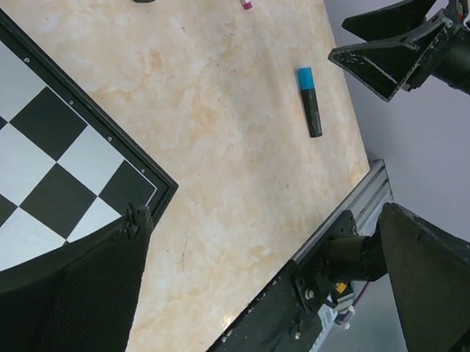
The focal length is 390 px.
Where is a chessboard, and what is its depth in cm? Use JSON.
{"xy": [15, 171], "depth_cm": 22.6}
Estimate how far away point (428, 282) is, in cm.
10.5
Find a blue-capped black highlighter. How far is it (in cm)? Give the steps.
Pixel: (305, 72)
Edges: (303, 67), (315, 136)
Span in pixels = sqrt((315 - 303)**2 + (136 - 67)**2) = 70 px
True span ~ 10.6 cm
Distance from the camera = focal length * true span / span in pixels = 390 * 10.6 / 70 = 59.1 cm
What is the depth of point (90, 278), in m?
0.095
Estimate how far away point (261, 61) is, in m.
0.513
